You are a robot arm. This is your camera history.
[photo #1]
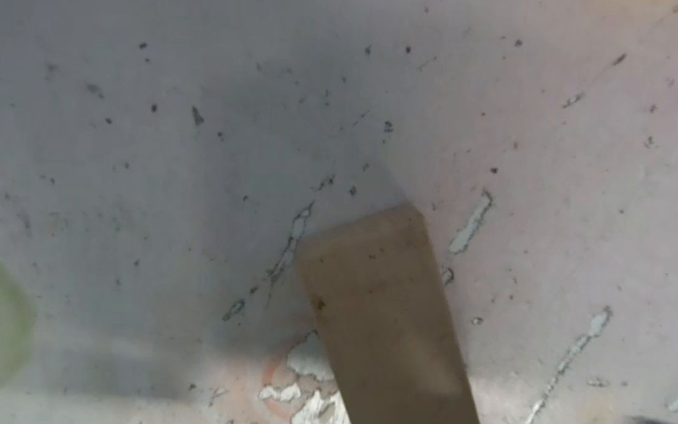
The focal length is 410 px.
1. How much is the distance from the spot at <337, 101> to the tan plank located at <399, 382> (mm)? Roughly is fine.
62
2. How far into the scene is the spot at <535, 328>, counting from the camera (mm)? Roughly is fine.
108
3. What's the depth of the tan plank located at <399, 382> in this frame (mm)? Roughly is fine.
95
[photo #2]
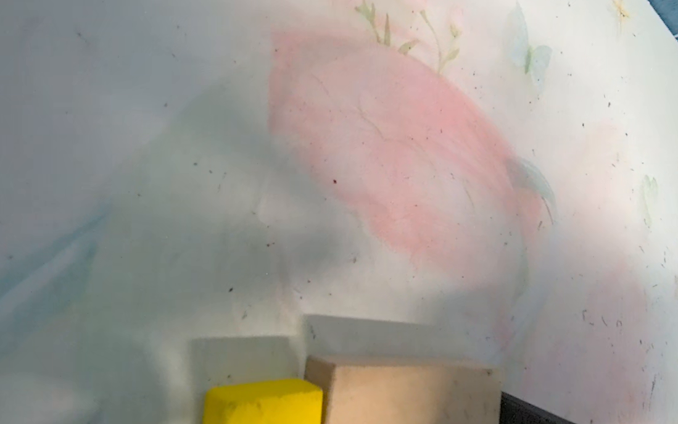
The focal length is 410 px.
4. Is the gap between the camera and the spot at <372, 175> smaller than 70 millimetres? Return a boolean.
false
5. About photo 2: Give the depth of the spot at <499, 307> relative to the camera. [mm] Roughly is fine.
193
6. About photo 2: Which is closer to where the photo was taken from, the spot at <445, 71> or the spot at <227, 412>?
spot at <227, 412>
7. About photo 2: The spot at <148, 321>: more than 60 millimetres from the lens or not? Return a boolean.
true
